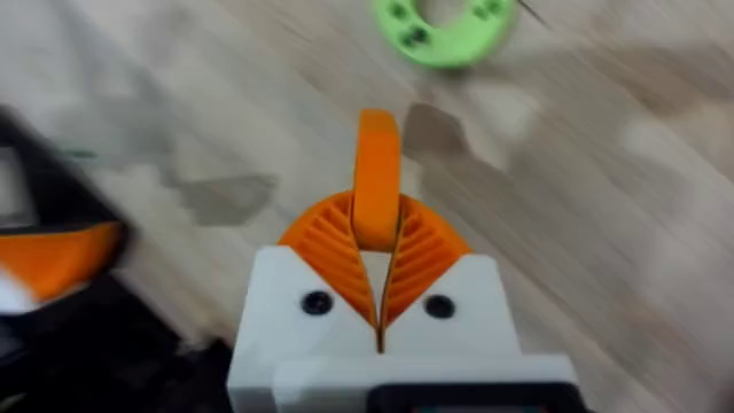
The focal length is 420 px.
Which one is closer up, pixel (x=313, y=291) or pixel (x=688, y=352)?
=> Pixel (x=313, y=291)
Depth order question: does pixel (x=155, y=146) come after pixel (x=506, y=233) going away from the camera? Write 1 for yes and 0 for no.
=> 1
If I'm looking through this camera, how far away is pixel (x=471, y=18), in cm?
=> ~27.0 centimetres
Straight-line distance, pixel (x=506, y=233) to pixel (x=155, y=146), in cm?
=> ~31.5 centimetres
